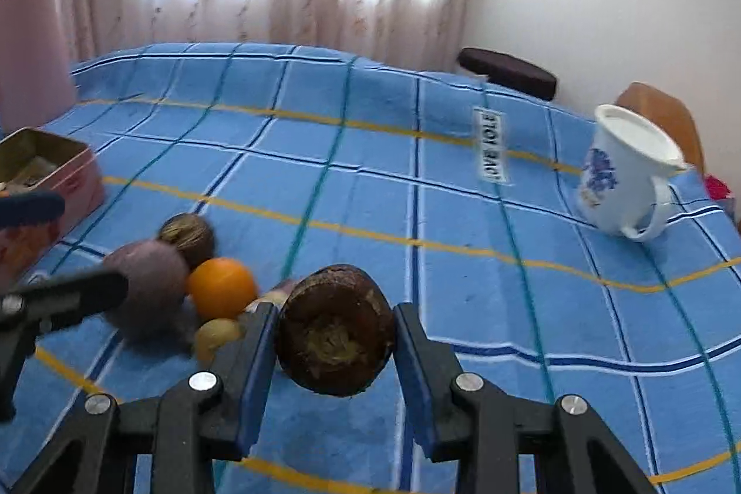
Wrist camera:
Could you estimate how far the orange is from the camera, in meters?
0.164
Which of the two, the white mug or the dark brown fruit at (336, 322), is further from the camera?
white mug
I need the width of the dark brown fruit at (336, 322). Measure in meters.
0.036
